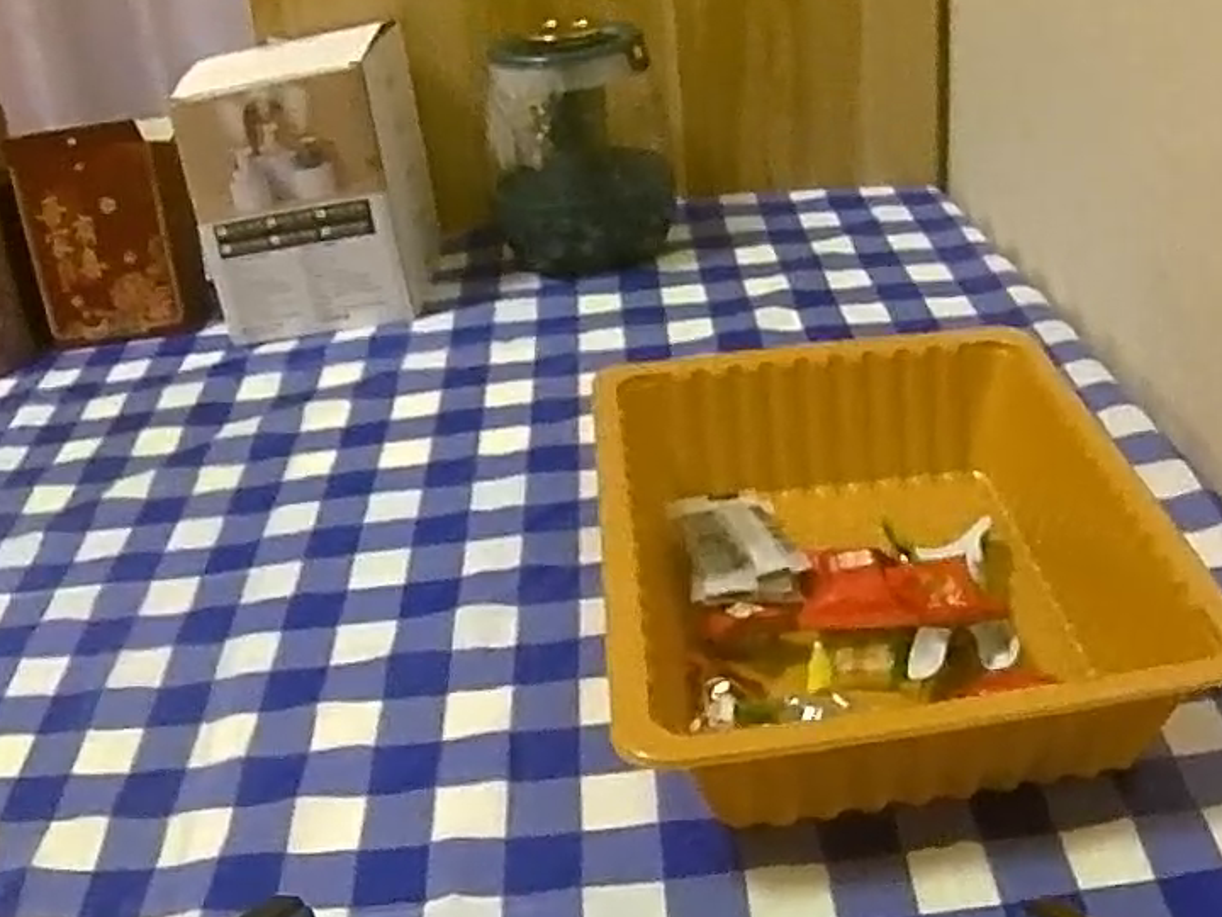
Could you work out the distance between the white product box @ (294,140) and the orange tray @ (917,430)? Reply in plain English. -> Estimated: 0.439 metres.
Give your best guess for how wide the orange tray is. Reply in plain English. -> It's about 0.217 metres across.
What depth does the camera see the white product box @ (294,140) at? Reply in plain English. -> Roughly 0.747 metres from the viewpoint.
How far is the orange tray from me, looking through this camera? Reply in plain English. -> The camera is 0.611 metres from the orange tray.
